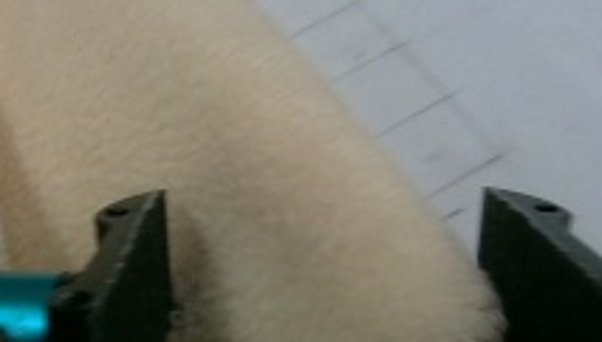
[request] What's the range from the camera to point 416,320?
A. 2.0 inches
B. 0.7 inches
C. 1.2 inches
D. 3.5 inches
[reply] D
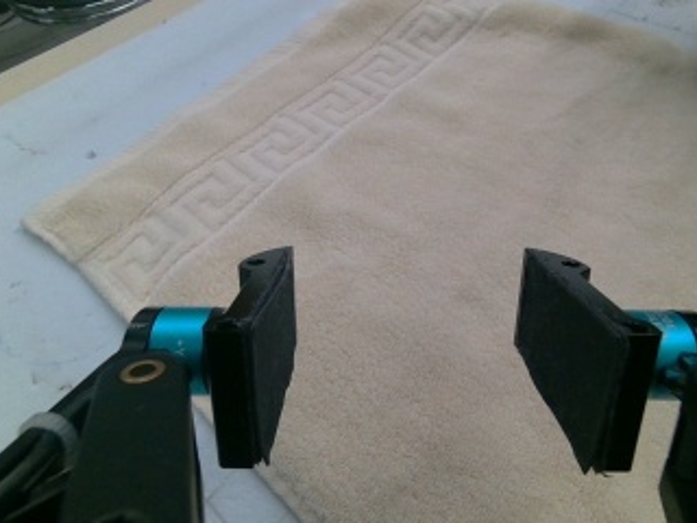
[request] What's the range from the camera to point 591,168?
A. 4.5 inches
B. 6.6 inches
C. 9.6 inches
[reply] C
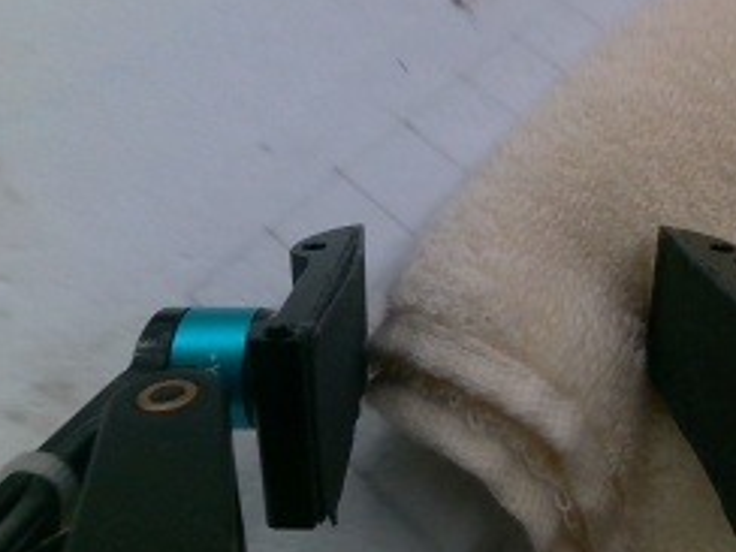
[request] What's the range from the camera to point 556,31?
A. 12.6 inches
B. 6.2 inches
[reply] B
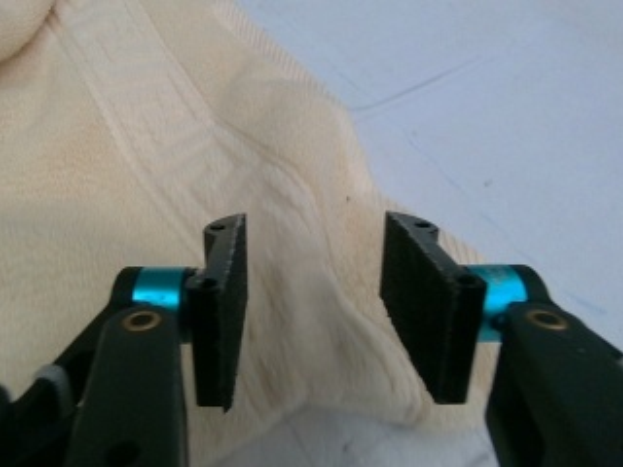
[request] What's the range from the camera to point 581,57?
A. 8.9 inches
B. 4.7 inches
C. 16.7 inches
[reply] A
